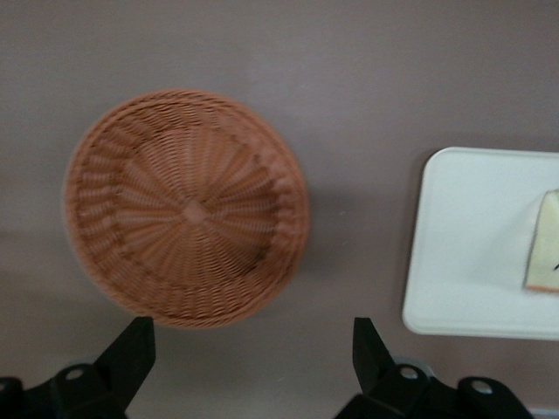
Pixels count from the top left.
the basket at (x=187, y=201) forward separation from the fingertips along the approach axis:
29.1 centimeters
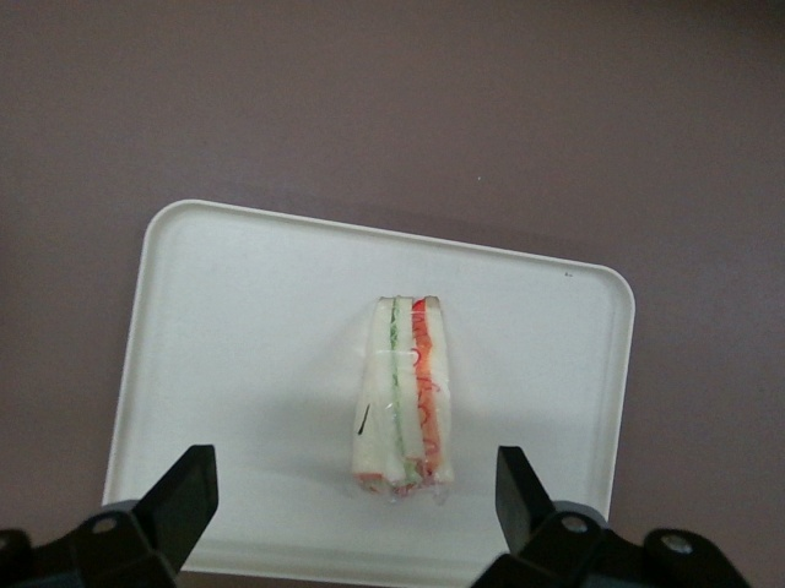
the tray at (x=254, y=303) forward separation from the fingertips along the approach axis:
19.6 centimeters
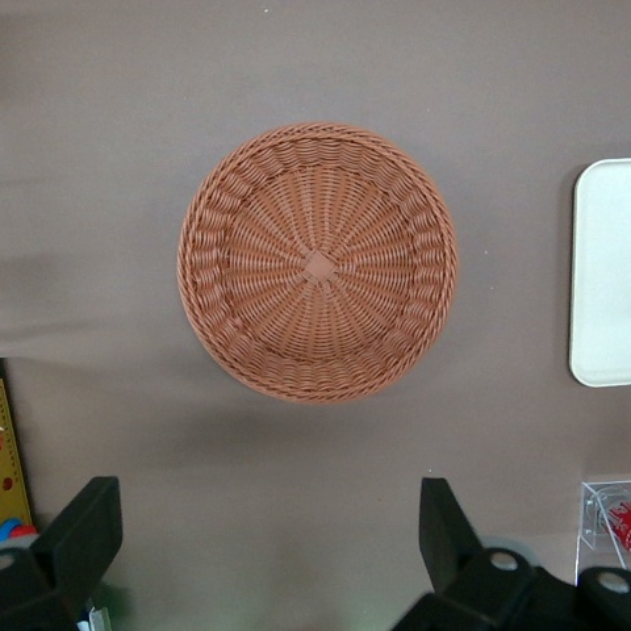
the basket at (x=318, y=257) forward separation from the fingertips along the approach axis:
42.9 centimeters
